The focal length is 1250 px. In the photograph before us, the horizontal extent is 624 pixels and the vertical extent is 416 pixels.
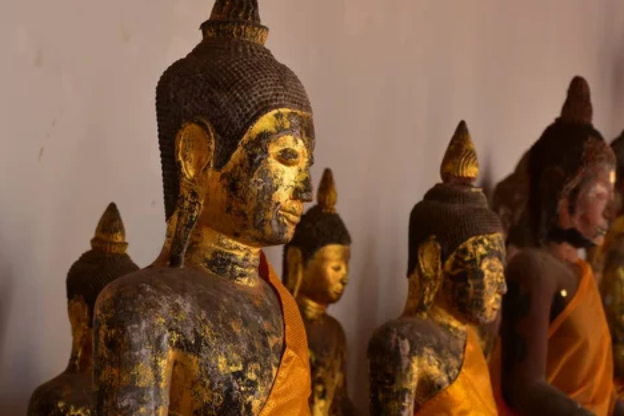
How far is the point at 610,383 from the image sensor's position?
3.35 metres

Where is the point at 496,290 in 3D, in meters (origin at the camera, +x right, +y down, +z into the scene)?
(0.41, 0.18, 2.77)

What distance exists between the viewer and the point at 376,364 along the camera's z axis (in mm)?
2668

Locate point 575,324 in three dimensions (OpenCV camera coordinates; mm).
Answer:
(687, 305, 3261)

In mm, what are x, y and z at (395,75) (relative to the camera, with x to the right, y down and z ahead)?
(257, -409, 3847)

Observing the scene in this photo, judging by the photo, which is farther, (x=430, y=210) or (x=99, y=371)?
(x=430, y=210)

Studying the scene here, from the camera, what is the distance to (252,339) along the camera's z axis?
2.07 metres

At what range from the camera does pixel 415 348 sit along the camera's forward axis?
105 inches

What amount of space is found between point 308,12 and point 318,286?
2.56 ft

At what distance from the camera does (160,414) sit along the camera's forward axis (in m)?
1.91

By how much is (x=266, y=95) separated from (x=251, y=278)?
1.07 ft

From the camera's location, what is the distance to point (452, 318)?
2807 mm

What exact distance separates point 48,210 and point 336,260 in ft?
2.74

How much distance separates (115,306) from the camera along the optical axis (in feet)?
6.30

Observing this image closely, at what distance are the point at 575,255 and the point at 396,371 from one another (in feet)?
3.24

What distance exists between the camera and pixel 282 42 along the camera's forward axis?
3266 mm

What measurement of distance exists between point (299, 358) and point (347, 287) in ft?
5.00

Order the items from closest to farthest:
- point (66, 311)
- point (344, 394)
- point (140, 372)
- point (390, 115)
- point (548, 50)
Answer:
point (140, 372) < point (66, 311) < point (344, 394) < point (390, 115) < point (548, 50)

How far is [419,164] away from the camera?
403 cm

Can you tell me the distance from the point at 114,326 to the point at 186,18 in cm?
119

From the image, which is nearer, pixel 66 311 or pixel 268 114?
pixel 268 114

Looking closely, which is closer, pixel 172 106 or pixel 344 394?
pixel 172 106

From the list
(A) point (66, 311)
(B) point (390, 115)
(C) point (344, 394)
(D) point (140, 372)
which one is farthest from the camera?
(B) point (390, 115)
